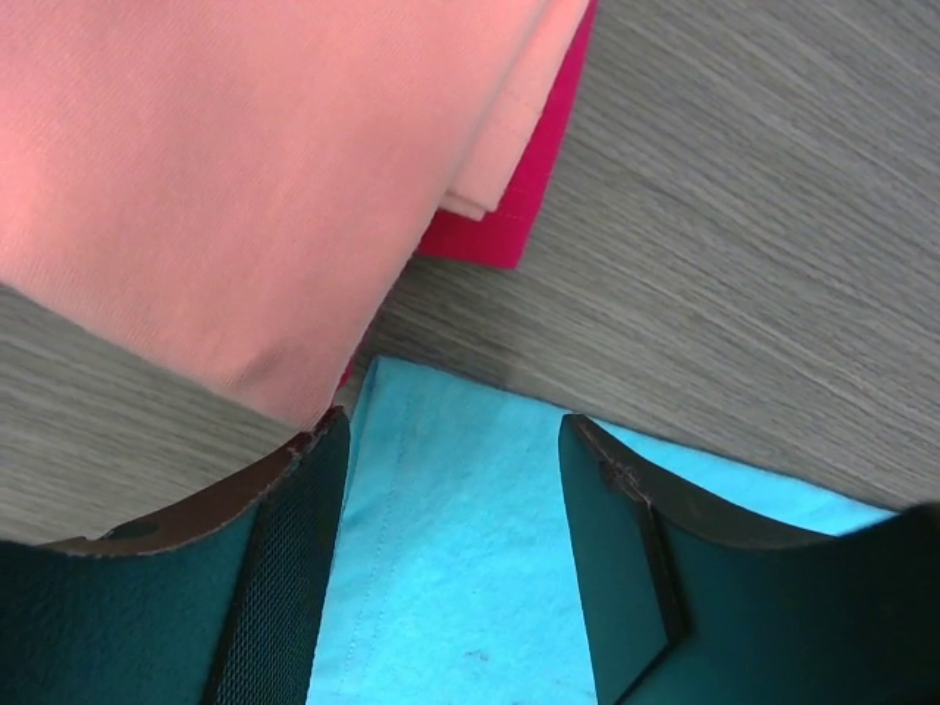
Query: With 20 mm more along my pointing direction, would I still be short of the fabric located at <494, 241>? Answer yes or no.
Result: Yes
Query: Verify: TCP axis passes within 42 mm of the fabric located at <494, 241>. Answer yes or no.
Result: Yes
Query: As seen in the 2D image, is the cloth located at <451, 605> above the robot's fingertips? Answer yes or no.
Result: No
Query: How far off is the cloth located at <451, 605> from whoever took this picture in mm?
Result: 184 mm
